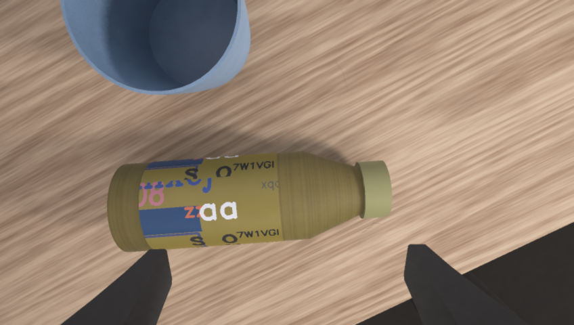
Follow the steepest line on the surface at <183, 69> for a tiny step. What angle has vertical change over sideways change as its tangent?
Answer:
0°.
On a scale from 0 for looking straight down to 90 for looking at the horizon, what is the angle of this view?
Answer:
10°.
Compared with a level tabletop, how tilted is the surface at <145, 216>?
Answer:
4°.
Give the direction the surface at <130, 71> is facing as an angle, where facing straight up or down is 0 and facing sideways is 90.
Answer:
87°.
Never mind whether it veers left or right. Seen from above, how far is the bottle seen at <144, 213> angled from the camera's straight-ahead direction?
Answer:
87°.
